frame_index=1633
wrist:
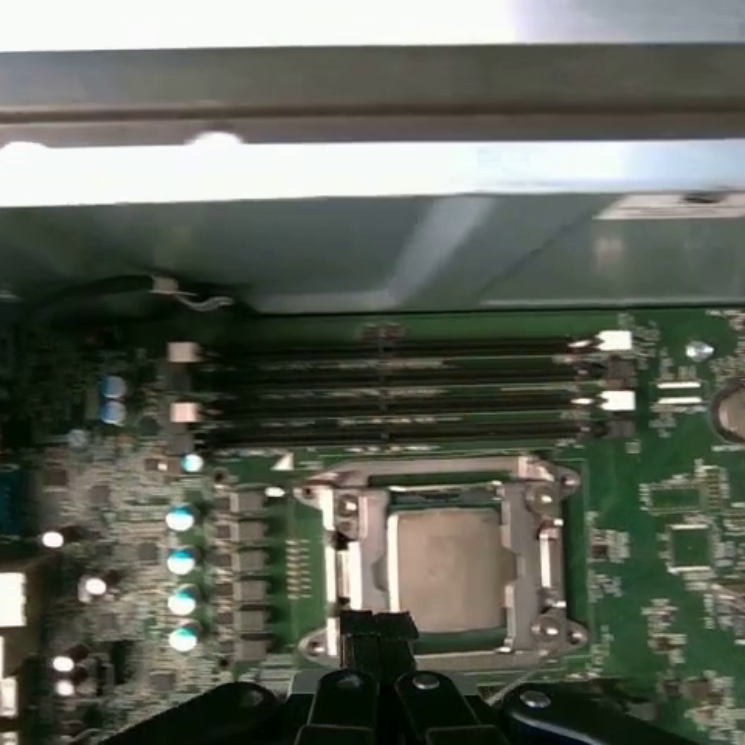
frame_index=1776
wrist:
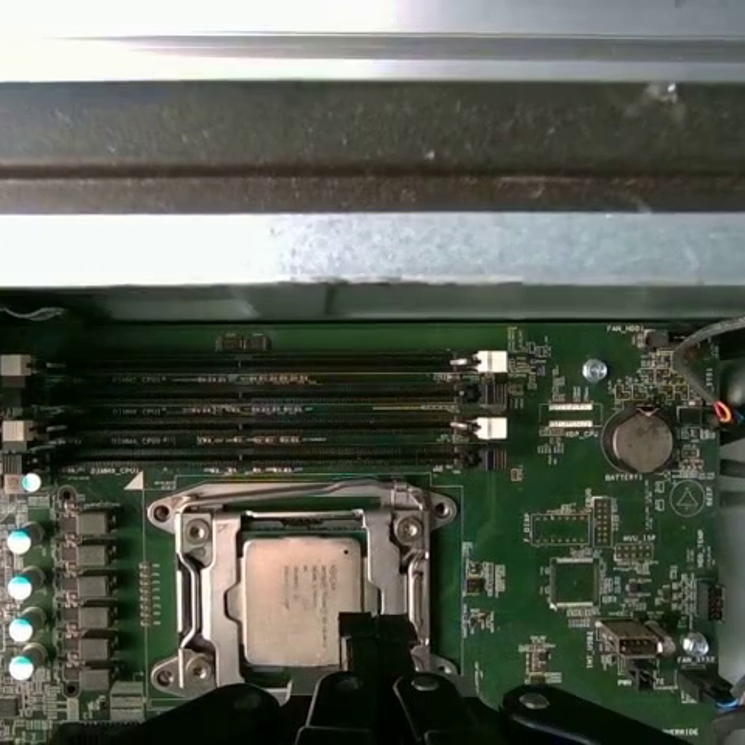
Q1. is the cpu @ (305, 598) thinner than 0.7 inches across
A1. no

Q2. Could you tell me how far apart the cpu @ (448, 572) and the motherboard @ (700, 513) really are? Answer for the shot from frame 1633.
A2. approximately 3.9 inches

